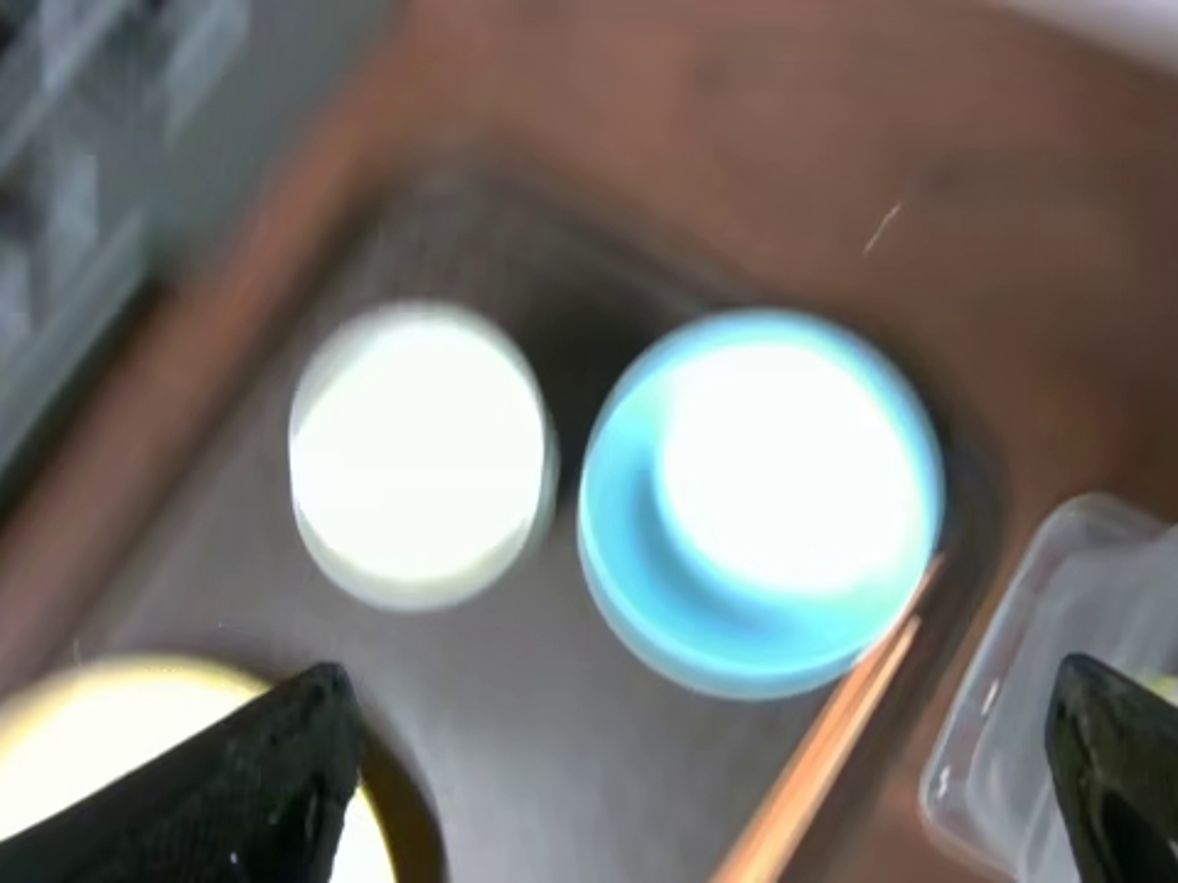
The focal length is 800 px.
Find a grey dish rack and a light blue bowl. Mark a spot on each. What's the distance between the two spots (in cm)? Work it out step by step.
Grey dish rack: pixel (94, 148), depth ≈ 27.0 cm
Light blue bowl: pixel (746, 645), depth ≈ 30.1 cm
Gap across the image ≈ 28.6 cm
Depth gap = 30.1 - 27.0 = 3.1 cm
Total distance = √(gap across the image² + depth gap²) = √(28.6² + 3.1²) = 28.8 cm
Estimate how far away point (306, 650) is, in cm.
31.5
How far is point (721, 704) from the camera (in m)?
0.31
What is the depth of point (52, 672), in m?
0.32
